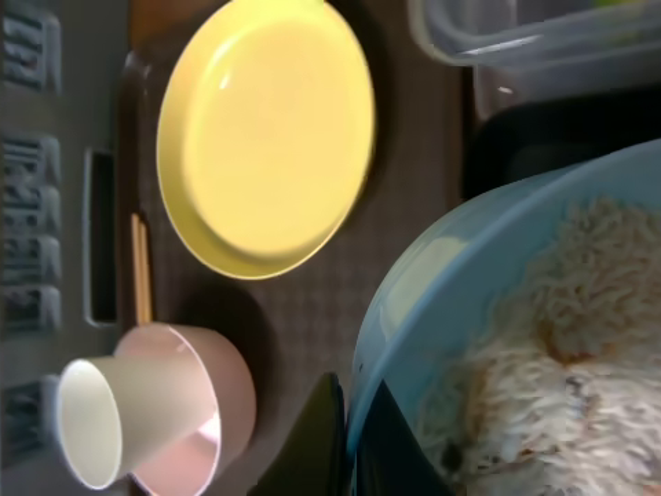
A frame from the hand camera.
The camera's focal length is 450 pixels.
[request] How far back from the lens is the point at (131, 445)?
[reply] 25.9cm
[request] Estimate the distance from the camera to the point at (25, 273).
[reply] 34.1cm
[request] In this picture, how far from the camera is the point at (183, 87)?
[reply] 33.0cm
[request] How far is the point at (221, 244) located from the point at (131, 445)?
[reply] 13.5cm
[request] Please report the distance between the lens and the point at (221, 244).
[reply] 31.7cm
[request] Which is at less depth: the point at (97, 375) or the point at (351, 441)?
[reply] the point at (351, 441)
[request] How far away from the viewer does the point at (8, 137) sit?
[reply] 33.0cm
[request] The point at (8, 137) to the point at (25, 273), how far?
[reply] 10.1cm
